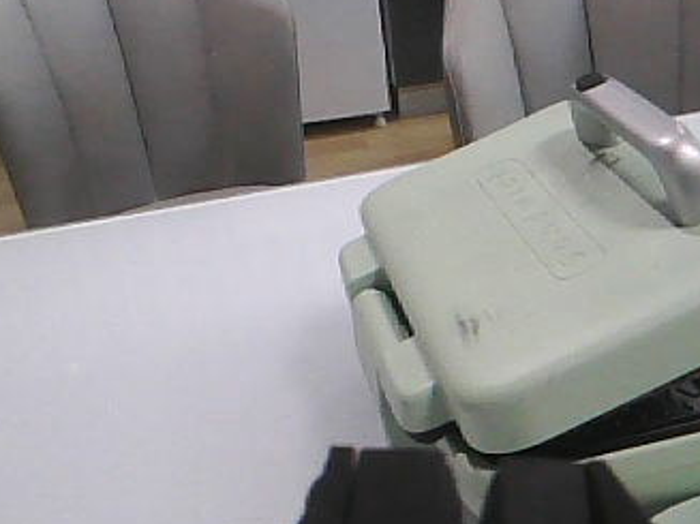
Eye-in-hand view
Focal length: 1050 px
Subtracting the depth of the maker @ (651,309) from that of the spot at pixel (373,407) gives 18.5 centimeters.
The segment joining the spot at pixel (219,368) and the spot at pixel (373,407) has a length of 11.7 centimeters.
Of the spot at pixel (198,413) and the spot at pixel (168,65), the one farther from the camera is the spot at pixel (168,65).
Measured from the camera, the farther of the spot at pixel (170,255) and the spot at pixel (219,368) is the spot at pixel (170,255).
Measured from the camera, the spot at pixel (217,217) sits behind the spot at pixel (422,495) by 80.4 centimeters.
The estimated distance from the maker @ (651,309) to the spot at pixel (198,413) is 30.3 centimeters.
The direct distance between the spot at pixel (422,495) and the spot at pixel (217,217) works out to 81.5 centimeters.
